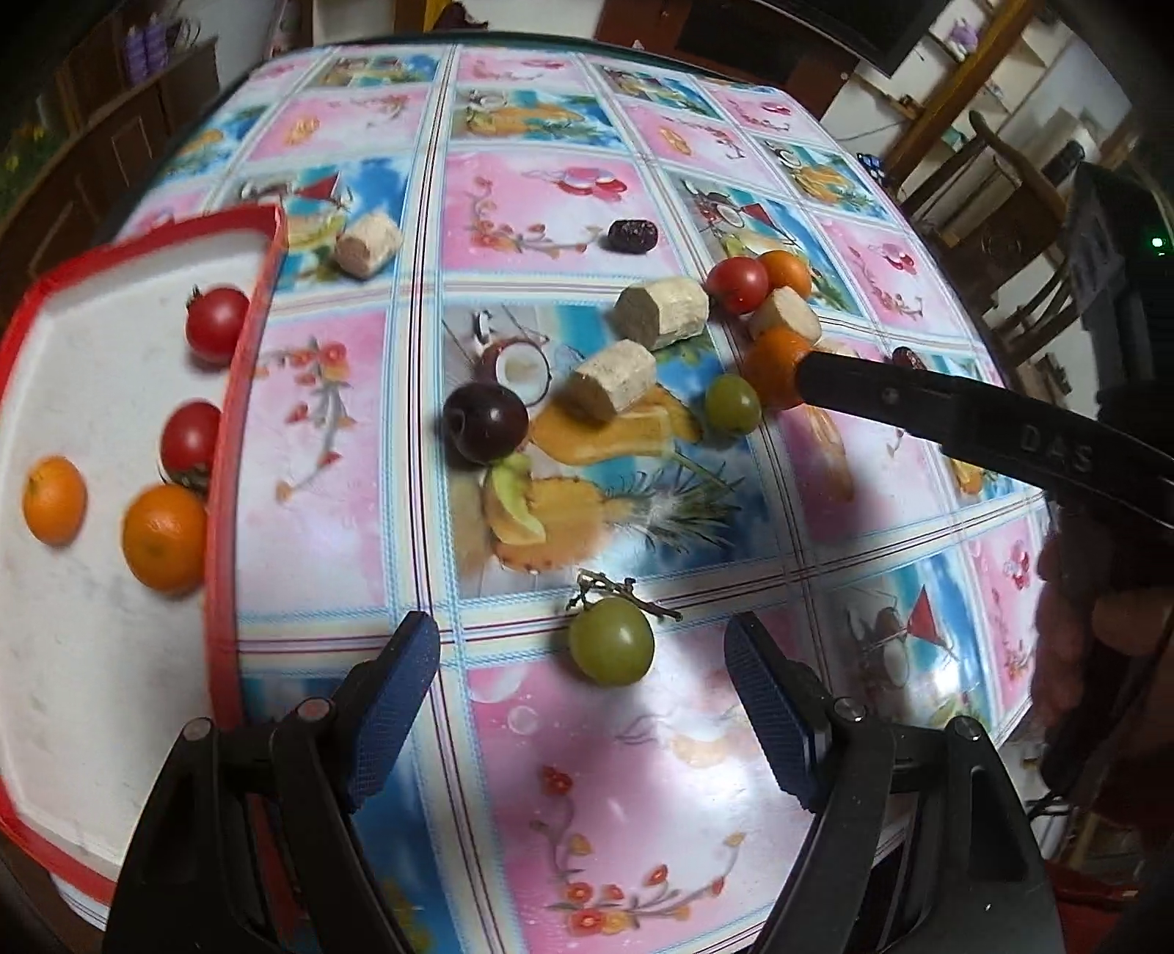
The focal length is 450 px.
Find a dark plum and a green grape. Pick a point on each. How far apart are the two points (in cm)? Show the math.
Dark plum: pixel (485, 423), depth ≈ 13.6 cm
Green grape: pixel (611, 641), depth ≈ 12.5 cm
Offset in the image plane ≈ 7.5 cm
Depth offset = 13.6 − 12.5 = 1.1 cm
Total distance = √(offset in the image plane² + depth offset²) = √(7.5² + 1.1²) = 7.6 cm
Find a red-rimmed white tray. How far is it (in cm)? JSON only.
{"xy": [221, 514], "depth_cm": 10.4}
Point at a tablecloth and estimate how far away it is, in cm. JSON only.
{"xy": [624, 808], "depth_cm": 12.4}
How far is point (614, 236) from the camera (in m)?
0.20
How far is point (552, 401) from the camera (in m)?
0.17
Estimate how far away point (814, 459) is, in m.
0.19
